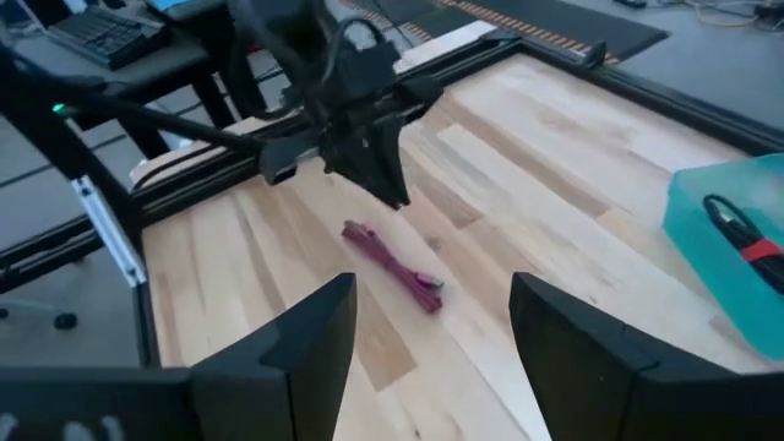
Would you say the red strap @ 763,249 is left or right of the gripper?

Right

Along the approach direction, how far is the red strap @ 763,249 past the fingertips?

Approximately 24.5 centimetres

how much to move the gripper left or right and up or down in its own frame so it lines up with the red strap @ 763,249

33.7 centimetres right; 9.9 centimetres down

